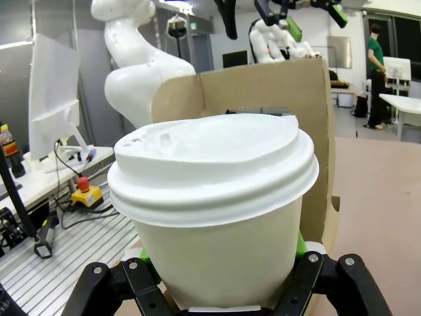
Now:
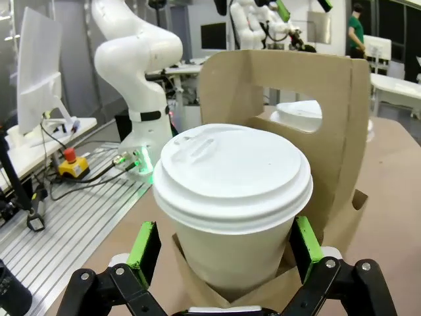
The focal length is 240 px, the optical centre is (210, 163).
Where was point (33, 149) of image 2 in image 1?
[47, 175]
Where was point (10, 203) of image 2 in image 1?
[18, 228]
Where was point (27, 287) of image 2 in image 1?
[27, 313]
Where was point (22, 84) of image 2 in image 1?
[34, 111]
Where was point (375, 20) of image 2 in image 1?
[393, 40]
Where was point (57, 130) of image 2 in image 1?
[73, 157]
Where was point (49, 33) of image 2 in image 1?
[65, 61]
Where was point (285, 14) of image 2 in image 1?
[297, 32]
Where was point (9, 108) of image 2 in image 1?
hidden
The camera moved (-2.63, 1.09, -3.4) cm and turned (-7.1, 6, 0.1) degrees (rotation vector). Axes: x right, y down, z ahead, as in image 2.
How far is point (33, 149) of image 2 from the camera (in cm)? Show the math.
In image 1: (47, 175)
Lens distortion: too large to triangulate
Depth by eye ≈ 71.3 cm
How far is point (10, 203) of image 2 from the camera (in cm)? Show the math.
In image 1: (18, 228)
Lens distortion: too large to triangulate
Depth by eye ≈ 44.6 cm
